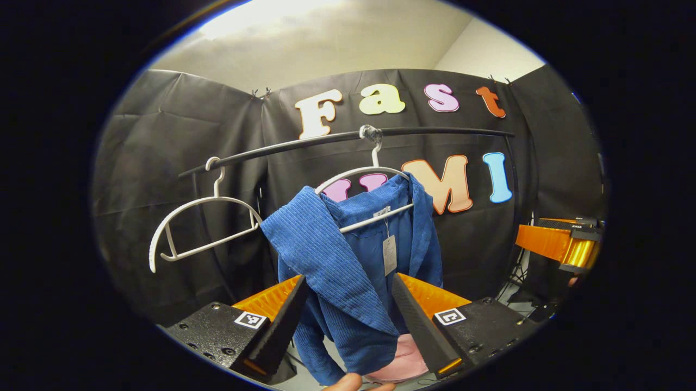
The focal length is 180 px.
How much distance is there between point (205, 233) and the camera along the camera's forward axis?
281 millimetres

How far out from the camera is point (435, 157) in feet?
2.266

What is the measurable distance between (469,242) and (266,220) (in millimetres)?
851

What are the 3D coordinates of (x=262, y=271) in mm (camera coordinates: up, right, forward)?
(-447, -459, 785)

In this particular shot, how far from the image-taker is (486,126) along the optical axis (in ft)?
2.092

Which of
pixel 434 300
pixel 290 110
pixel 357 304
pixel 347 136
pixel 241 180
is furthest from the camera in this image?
pixel 290 110

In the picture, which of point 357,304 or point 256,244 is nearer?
point 357,304

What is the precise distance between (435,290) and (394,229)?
0.253m

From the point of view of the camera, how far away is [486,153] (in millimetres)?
638

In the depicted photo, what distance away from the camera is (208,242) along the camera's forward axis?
28.1cm

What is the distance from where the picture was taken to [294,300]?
102 mm

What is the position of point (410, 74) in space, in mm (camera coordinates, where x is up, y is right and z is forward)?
(846, 375, 739)

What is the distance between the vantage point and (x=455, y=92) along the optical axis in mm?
681

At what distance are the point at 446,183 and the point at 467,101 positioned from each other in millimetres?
617

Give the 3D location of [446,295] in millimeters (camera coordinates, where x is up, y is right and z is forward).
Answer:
(-75, 67, 88)

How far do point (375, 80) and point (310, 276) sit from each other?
3.669ft

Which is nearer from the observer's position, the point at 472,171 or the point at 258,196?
the point at 472,171

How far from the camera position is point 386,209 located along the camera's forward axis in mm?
332

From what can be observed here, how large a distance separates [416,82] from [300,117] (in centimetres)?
73.6

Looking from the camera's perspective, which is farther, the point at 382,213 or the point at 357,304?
the point at 382,213

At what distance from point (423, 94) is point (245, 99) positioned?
3.742 ft

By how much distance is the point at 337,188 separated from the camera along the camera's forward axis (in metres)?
0.791

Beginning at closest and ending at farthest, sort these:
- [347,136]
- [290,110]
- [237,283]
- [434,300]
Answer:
[434,300] → [347,136] → [237,283] → [290,110]
